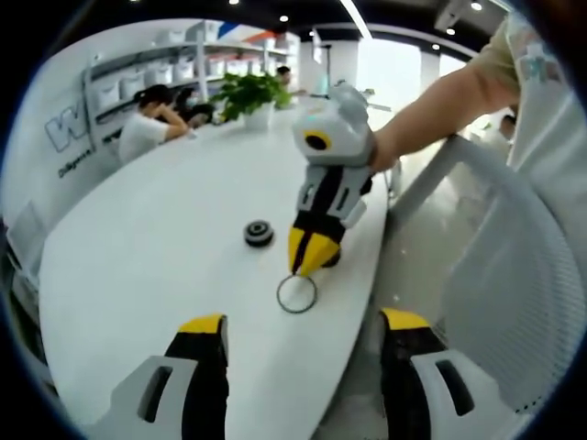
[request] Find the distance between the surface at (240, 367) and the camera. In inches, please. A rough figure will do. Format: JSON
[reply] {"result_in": 6}
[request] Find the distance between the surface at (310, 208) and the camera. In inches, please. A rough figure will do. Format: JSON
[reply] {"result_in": 8}
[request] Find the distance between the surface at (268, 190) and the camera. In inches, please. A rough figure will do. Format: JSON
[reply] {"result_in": 15}
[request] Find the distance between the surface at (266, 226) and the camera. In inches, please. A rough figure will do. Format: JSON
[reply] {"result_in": 11}
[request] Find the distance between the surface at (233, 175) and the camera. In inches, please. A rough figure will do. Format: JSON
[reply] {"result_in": 18}
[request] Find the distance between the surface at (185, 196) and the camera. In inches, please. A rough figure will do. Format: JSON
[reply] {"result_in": 15}
